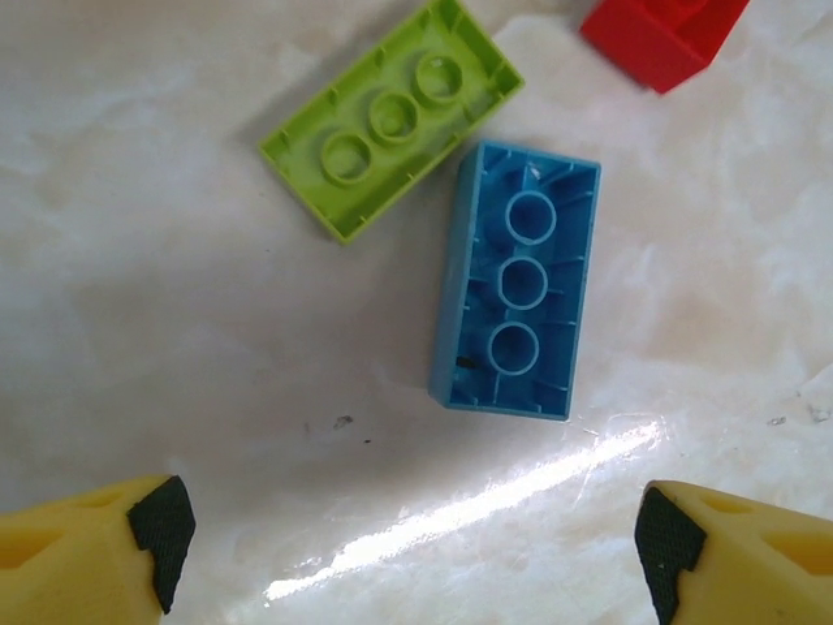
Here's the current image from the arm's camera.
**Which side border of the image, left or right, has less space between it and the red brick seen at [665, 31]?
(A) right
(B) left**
(A)

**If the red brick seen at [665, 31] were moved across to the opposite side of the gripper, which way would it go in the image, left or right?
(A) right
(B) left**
(B)

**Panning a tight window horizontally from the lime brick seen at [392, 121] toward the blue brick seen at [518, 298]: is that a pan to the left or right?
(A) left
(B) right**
(B)

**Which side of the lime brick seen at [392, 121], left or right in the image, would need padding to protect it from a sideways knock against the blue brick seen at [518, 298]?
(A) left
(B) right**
(B)

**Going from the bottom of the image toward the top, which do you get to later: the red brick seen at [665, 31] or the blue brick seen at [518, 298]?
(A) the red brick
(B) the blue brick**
(A)

